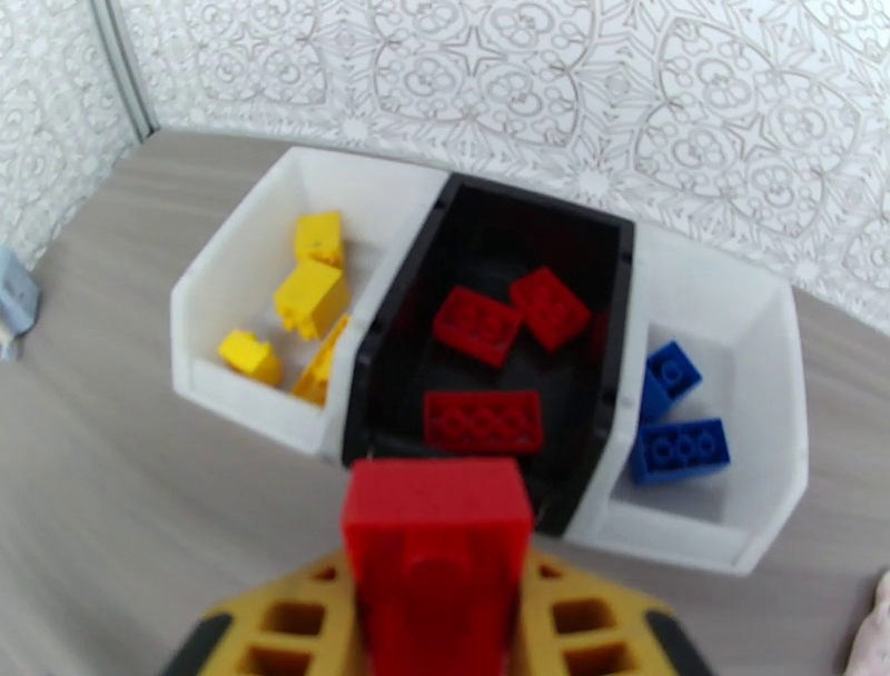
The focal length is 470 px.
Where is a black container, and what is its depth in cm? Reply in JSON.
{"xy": [486, 234], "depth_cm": 29.8}
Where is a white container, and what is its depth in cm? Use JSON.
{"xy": [730, 312], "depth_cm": 27.2}
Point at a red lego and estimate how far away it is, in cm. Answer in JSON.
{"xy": [437, 532], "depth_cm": 6.8}
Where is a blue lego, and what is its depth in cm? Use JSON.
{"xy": [674, 451], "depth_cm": 23.9}
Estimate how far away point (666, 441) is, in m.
0.242
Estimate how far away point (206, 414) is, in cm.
27.8
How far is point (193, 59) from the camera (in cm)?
41.0
